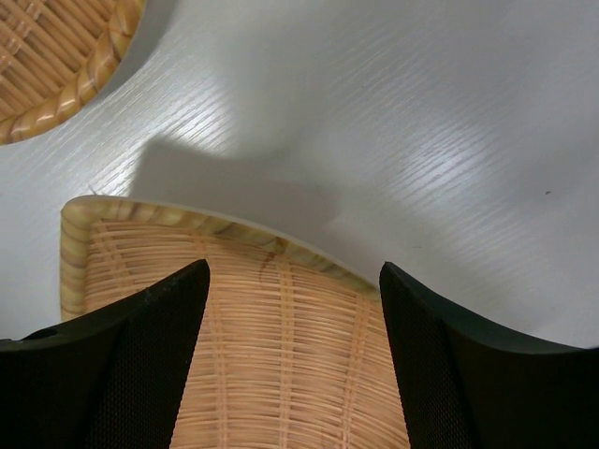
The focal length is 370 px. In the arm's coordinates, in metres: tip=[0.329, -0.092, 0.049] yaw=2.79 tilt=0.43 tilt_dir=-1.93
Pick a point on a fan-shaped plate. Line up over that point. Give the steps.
Fan-shaped plate: pixel (281, 366)
Going straight down, the gripper lands at: (295, 236)
Offset right in the picture ≈ -0.010 m
Offset up in the picture ≈ -0.081 m
Picture right, in the arm's axes = (cos(yaw), sin(yaw)) = (cos(2.79), sin(2.79)) = (-0.939, 0.344)
Picture up, in the arm's axes = (-sin(yaw), cos(yaw)) = (-0.344, -0.939)
Move = offset right × picture right + offset up × picture up = -0.010 × (-0.939, 0.344) + (-0.081) × (-0.344, -0.939) = (0.037, 0.073) m
Target = tip + move = (0.329, -0.092) + (0.037, 0.073) = (0.366, -0.019) m
Length of the move = √(0.037² + 0.073²) = 0.082 m
Already lined up (within 0.02 m)? 0.082 ≥ 0.02, so no
